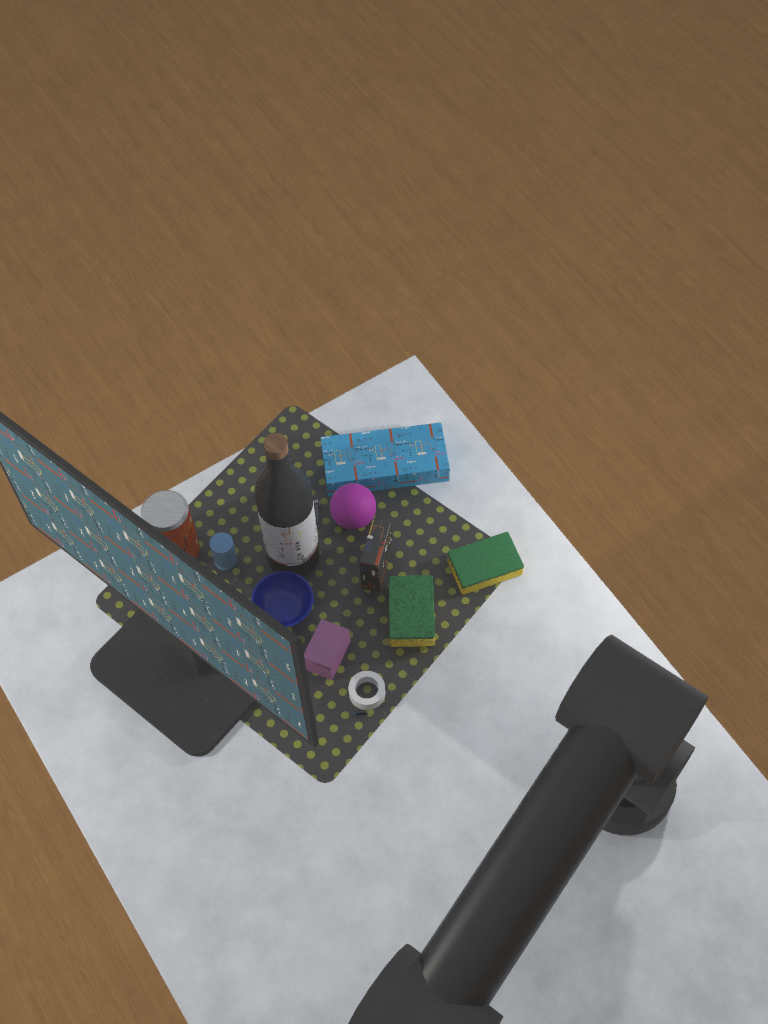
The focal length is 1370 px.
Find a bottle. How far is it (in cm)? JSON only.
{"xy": [286, 511], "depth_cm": 178.8}
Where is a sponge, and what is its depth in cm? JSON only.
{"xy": [411, 611], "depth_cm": 188.8}
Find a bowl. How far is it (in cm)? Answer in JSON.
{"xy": [284, 597], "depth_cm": 193.3}
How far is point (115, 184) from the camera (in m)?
3.568
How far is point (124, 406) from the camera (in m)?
3.221
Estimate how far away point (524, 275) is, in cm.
339.4
